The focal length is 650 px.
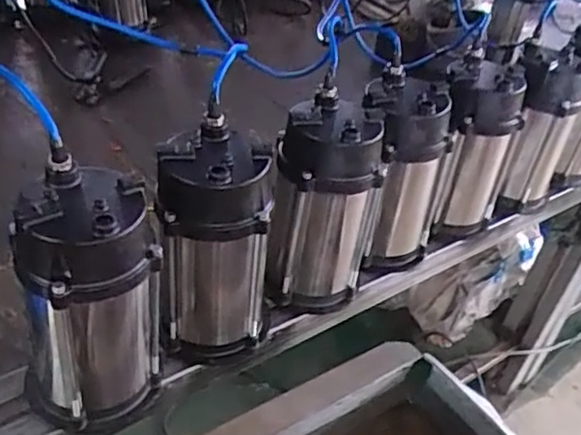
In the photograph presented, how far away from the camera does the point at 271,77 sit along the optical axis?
3.437 ft

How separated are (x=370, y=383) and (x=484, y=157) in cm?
37.2

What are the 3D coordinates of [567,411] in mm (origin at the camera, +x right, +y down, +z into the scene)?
(728, 511, 1703)

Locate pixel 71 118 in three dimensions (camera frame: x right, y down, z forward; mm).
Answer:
(-394, -179, 1178)

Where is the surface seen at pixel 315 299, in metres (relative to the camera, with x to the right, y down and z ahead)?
(0.032, 0.104, 0.832)

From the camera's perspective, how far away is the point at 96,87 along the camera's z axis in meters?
1.180

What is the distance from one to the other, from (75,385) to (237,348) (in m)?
0.190

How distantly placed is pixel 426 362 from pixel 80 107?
2.491 feet

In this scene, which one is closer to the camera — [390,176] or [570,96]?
[390,176]

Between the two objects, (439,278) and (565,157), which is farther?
(439,278)

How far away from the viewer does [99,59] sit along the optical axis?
1.321 metres

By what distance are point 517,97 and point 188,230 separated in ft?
1.617

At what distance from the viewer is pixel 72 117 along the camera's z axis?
117.7cm

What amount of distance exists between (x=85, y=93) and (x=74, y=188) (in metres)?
0.632

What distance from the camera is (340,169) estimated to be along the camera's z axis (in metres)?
0.725

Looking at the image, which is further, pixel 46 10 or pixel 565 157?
pixel 46 10

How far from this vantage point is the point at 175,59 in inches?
49.13

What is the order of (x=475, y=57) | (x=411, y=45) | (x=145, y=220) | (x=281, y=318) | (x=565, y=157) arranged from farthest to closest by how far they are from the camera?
(x=411, y=45) > (x=565, y=157) > (x=475, y=57) > (x=281, y=318) > (x=145, y=220)

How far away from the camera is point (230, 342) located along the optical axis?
765mm

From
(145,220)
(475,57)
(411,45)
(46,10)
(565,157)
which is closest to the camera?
(145,220)

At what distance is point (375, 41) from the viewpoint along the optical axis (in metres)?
1.413

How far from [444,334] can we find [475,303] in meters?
0.144

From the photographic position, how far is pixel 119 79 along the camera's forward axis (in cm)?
132.0
